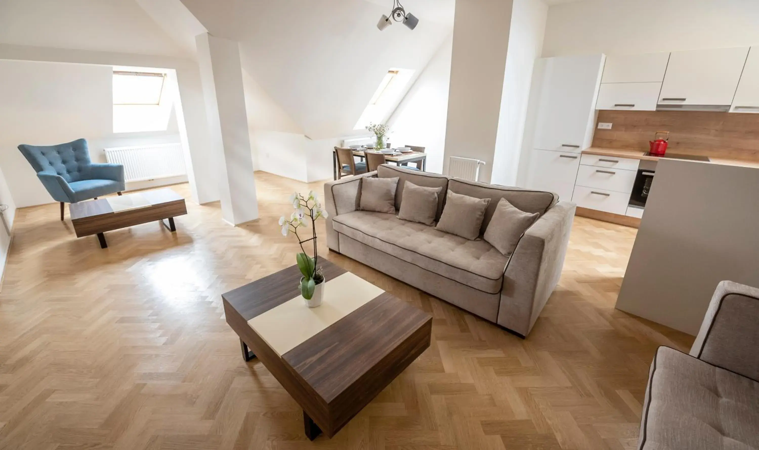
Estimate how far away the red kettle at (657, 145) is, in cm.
377.7
